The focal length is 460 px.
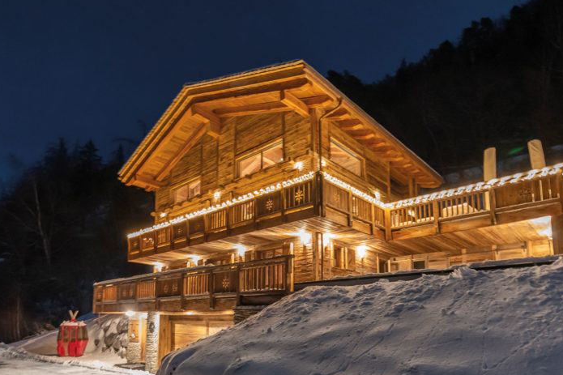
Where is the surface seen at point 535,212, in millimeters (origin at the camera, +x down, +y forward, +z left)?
(714, 12747, -7223)

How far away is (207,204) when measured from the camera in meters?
20.3

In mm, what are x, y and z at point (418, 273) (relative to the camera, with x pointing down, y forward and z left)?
(1579, 8531, -2538)

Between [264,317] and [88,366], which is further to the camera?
[88,366]

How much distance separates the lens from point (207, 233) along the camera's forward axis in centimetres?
1756

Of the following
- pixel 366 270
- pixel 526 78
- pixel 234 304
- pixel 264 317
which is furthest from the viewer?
pixel 526 78

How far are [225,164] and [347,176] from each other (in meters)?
5.38

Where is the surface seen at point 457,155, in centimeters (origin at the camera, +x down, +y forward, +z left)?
(-263, 3742, -1461)

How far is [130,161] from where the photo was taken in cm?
2347

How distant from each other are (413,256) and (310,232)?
505 cm

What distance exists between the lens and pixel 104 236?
4289 centimetres

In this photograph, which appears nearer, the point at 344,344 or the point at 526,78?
the point at 344,344

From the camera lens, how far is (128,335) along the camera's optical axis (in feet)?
70.7

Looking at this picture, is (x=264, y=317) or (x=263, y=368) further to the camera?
(x=264, y=317)

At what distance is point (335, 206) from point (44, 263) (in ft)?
113

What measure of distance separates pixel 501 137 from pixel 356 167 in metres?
23.5

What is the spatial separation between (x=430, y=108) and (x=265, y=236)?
2746 cm

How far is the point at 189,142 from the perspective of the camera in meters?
22.3

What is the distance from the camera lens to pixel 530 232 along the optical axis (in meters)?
14.5

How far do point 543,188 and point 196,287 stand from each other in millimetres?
11048

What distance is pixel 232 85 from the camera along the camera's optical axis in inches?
687

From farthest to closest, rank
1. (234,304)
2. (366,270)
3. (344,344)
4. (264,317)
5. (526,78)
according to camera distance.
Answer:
(526,78)
(366,270)
(234,304)
(264,317)
(344,344)

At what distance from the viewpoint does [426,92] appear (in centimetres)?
3941
